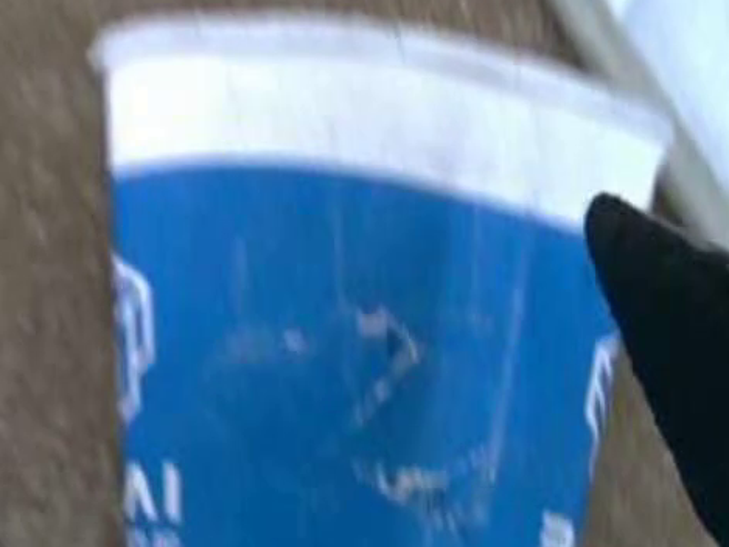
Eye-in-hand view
The z-distance from the camera to the blue cup @ 347,415 is 14.5 cm.
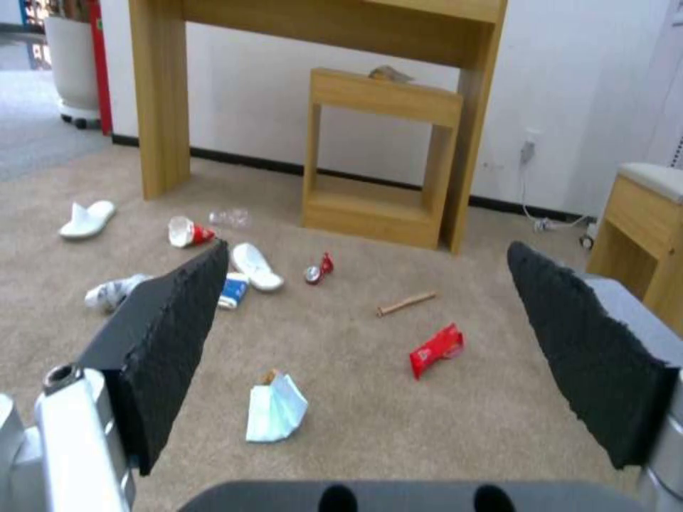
The z-distance from the camera to the floor @ 370,419 is 73.7 cm.
